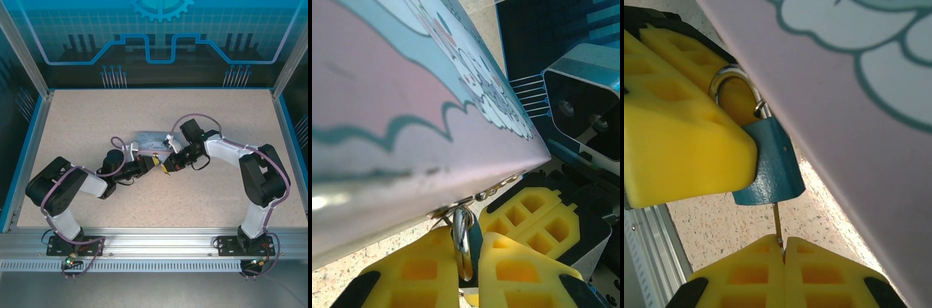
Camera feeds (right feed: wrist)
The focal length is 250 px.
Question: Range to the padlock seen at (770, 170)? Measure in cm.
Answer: Approximately 7.4 cm

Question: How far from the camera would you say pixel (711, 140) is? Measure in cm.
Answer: Approximately 6.7 cm

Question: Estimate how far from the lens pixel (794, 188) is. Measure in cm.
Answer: Approximately 7.5 cm

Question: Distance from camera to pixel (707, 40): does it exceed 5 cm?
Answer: Yes

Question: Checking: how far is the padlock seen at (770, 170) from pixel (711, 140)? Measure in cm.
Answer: Approximately 1.9 cm

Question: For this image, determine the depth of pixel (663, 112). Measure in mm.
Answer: Approximately 61 mm

